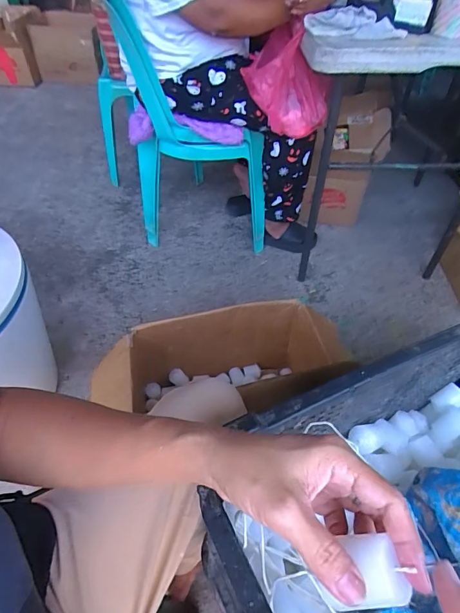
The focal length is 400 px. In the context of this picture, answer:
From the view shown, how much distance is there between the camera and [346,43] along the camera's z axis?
2.622 ft

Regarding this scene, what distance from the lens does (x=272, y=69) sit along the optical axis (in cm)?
91.5

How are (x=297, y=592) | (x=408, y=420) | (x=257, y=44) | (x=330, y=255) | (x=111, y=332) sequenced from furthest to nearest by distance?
(x=330, y=255) → (x=111, y=332) → (x=257, y=44) → (x=408, y=420) → (x=297, y=592)

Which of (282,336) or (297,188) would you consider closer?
(282,336)

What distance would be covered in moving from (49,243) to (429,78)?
2194 millimetres

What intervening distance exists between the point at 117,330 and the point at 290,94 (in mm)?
818

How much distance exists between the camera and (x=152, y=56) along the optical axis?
1.065 meters

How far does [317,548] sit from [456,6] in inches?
40.94

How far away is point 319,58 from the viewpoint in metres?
0.787

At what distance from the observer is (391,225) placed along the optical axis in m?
1.578

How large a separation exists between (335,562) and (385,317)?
1146 millimetres

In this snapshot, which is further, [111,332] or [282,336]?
[111,332]

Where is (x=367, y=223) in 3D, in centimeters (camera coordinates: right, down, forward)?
(55.2, -33.5, 160.2)

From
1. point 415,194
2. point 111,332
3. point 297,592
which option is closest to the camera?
point 297,592

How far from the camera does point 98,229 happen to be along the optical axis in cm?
163.8

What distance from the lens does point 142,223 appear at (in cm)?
164.6

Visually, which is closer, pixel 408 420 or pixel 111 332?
pixel 408 420

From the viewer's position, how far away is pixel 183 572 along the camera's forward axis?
67.6cm

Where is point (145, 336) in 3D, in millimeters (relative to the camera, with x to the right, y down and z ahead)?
(-196, 69, 922)

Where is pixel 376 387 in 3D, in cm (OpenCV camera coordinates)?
(17.7, 9.7, 48.1)

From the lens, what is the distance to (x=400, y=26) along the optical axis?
2.744ft

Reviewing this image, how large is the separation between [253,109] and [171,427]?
0.979 meters

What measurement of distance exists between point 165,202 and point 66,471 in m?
1.544
